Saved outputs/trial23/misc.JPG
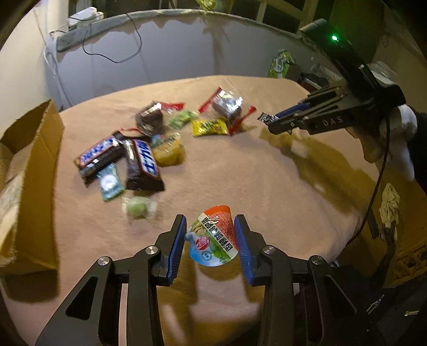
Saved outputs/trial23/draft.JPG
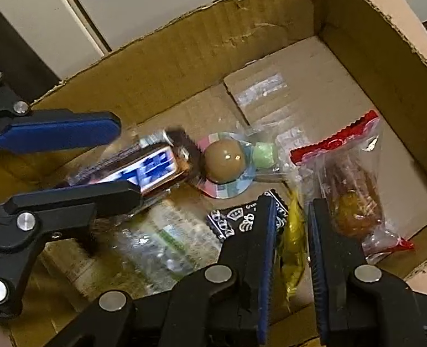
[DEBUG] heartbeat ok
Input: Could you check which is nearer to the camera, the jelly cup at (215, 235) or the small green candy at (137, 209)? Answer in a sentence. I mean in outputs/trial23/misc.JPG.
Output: Weighing the jelly cup at (215, 235) against the small green candy at (137, 209) for camera distance, the nearer is the jelly cup.
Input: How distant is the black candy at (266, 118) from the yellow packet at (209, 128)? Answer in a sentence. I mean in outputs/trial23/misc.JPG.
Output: The yellow packet at (209, 128) and the black candy at (266, 118) sit about 81 mm from each other.
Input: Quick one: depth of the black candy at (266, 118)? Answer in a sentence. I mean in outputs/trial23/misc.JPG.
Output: The black candy at (266, 118) has a depth from the camera of 209 mm.
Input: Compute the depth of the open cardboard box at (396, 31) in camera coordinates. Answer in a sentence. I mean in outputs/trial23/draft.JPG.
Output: The open cardboard box at (396, 31) lies at roughly 147 mm from the camera.
